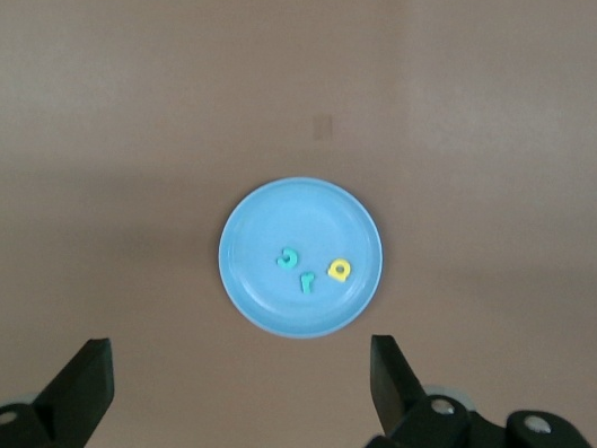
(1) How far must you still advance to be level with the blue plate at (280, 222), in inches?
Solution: 15.1 inches
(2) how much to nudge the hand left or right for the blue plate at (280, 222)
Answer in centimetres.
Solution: 2.0 centimetres to the right
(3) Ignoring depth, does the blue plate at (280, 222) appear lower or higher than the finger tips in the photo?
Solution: higher
